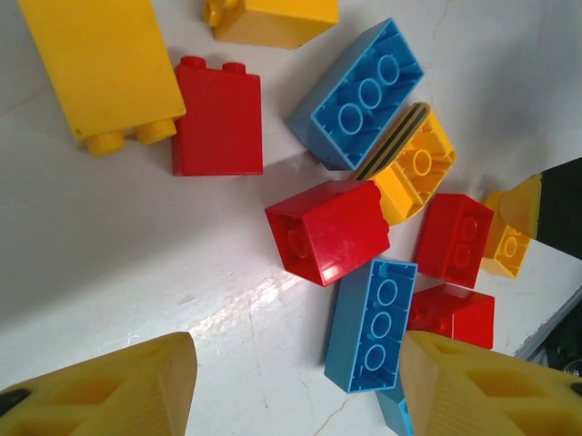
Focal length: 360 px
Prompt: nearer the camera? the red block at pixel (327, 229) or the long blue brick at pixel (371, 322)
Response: The red block.

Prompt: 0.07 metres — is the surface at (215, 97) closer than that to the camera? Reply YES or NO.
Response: NO.

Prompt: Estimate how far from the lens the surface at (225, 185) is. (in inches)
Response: About 5.9 inches.

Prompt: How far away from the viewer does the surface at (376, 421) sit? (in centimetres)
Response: About 20.8 centimetres.

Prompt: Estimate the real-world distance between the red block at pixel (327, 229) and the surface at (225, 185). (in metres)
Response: About 0.046 metres.

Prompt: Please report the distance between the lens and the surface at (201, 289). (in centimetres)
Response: About 14.7 centimetres.

